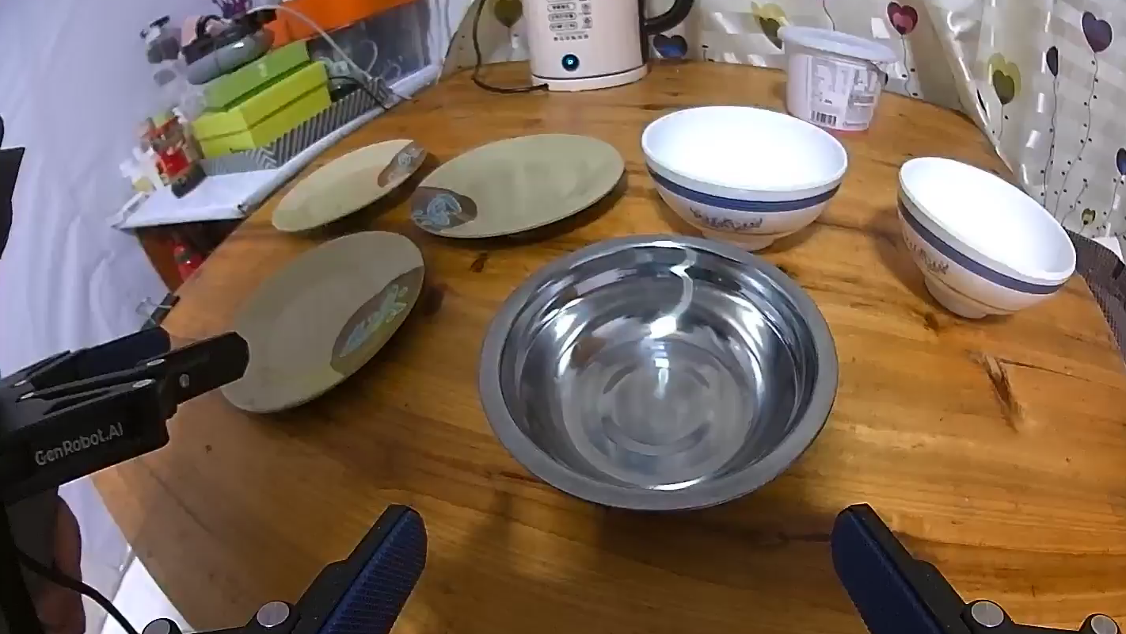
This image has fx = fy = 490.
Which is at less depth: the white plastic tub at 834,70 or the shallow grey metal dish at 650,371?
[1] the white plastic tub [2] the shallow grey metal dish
[2] the shallow grey metal dish
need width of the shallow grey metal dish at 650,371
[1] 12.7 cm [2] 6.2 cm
[1] 12.7 cm
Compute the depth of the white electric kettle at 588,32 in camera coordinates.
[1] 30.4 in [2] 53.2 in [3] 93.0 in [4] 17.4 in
[4] 17.4 in
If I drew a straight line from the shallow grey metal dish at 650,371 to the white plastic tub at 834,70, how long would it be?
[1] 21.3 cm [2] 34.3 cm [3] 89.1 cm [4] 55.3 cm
[2] 34.3 cm
